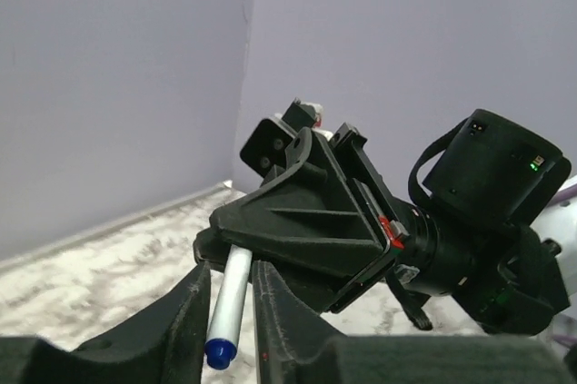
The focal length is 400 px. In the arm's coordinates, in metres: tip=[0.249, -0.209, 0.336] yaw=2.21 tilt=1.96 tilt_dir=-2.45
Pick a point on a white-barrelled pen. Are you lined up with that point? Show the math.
White-barrelled pen: at (222, 344)
Going straight down, the gripper lands at: (231, 270)
Error right in the picture ≈ -0.002 m
Error up in the picture ≈ -0.037 m
Picture right, in the arm's axes = (cos(yaw), sin(yaw)) = (cos(2.21), sin(2.21)) = (-0.597, 0.803)
Picture up, in the arm's axes = (-sin(yaw), cos(yaw)) = (-0.803, -0.597)
Move = error right × picture right + error up × picture up = -0.002 × (-0.597, 0.803) + (-0.037) × (-0.803, -0.597) = (0.031, 0.020) m
Target = tip + move = (0.249, -0.209) + (0.031, 0.020) = (0.280, -0.189) m
Distance to move = √(0.031² + 0.020²) = 0.037 m
Lined up (within 0.02 m)? 0.037 ≥ 0.02, so no
